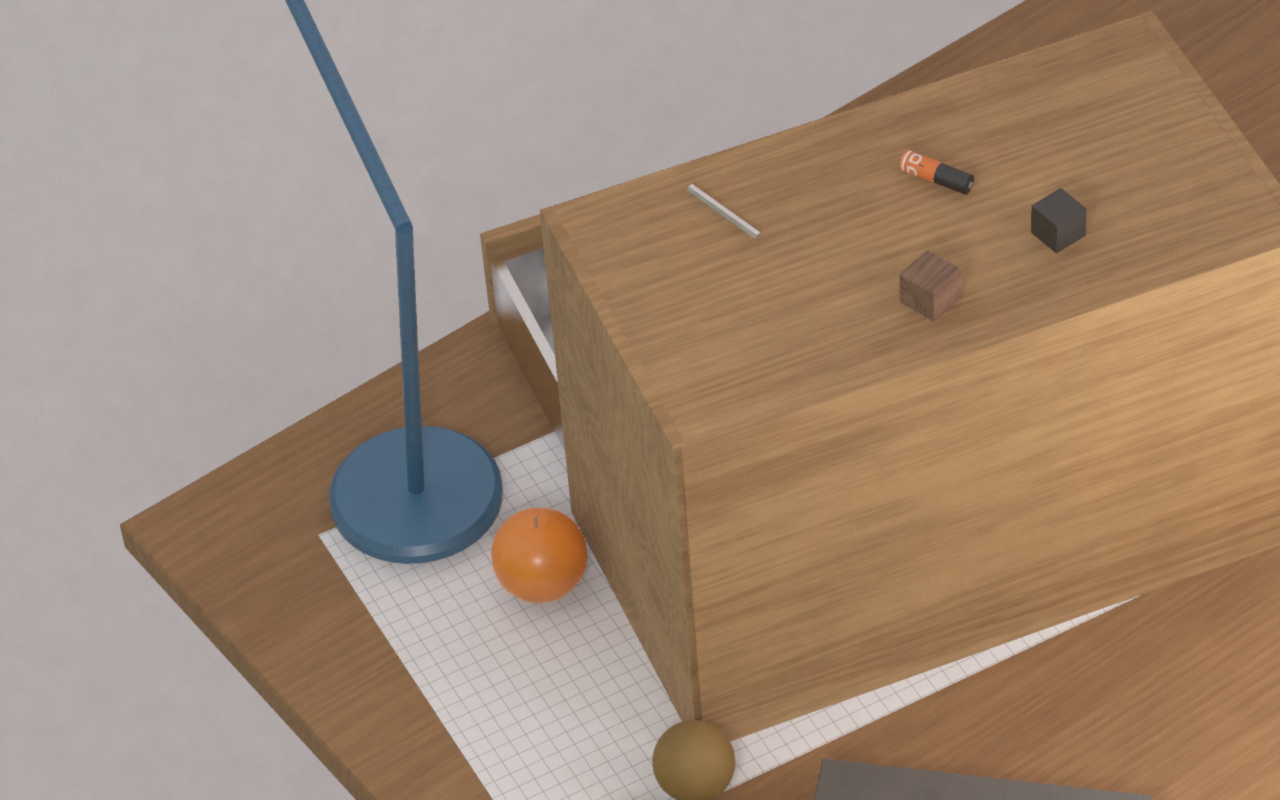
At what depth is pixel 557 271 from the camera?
2.901 meters

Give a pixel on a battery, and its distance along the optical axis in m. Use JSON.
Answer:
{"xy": [936, 172], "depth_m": 2.877}

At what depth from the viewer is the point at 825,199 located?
9.461 ft

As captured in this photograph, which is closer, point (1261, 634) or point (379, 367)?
point (1261, 634)

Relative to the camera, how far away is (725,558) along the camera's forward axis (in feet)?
9.288

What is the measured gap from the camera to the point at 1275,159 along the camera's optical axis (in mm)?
3323

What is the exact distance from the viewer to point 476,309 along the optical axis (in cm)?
451.3

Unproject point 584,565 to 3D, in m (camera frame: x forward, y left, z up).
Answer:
(3.045, 0.039, -0.117)

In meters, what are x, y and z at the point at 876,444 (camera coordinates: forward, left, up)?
(2.810, -0.154, -0.029)

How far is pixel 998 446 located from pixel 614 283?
277mm

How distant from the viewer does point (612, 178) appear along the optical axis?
15.199ft

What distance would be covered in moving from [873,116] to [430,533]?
45.1 centimetres

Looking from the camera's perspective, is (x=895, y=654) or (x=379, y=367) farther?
(x=379, y=367)

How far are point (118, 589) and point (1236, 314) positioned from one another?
170.6cm

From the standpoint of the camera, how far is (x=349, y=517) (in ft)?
10.190

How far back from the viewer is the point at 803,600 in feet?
9.495

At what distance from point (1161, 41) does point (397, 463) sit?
0.633m
